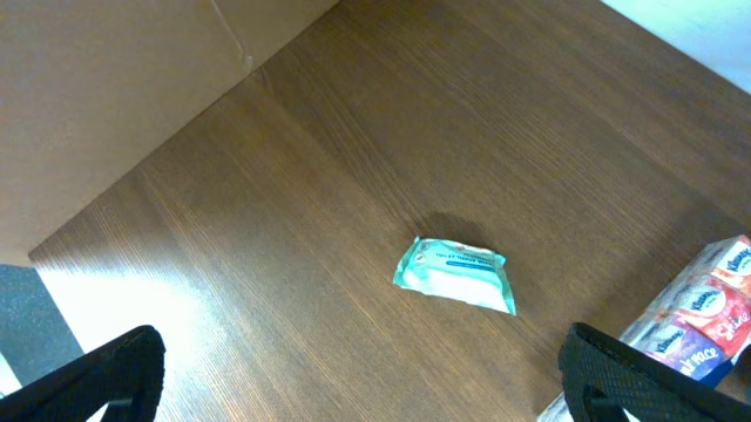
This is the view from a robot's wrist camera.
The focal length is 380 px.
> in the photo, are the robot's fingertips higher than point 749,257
No.
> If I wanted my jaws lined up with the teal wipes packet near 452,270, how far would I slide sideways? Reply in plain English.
Best guess: 0.077 m right.
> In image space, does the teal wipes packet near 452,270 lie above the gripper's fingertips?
Yes.
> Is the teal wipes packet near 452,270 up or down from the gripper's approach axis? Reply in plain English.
It's down in the gripper's frame.
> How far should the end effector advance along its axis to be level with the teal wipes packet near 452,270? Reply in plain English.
0.252 m forward.
